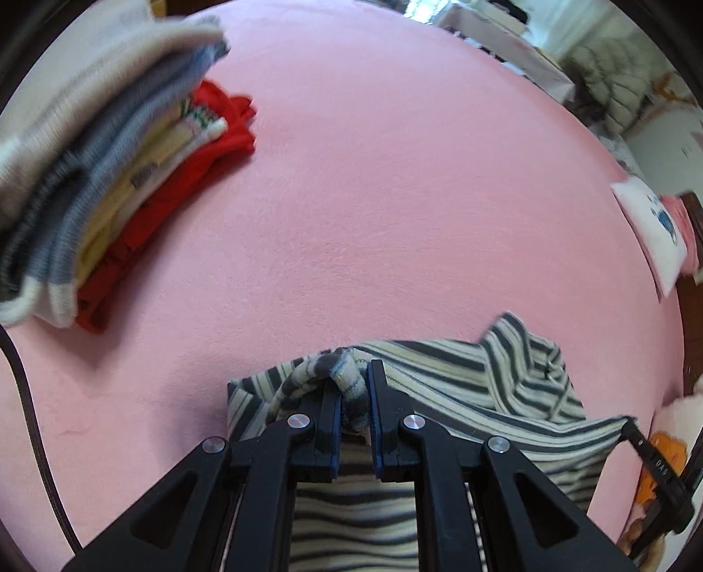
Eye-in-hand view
- What distance separates the pink fleece bedsheet at [374, 197] from the camera (centimetres)? Leave out the unit.
= 25.0
- is the spot at [535, 178] more distant from the lens than the spot at [135, 379]
= yes
- Check: the spot at [410, 175] nearer than 70 cm to camera?
= yes
- Between the spot at [342, 370] and the spot at [296, 66], which is nearer the lens?
= spot at [342, 370]
- What distance is there between the spot at [535, 178] and the pink fleece bedsheet at [374, 197] (centimetres)? Leave out the unit.
= 31.7
- Quick one: depth of the spot at [384, 324] (centimetres)? Leave out the unit.
= 21.4
- Can you tell how far the spot at [248, 105] is from the camera (centimetres)? Leave out the unit.
= 22.7
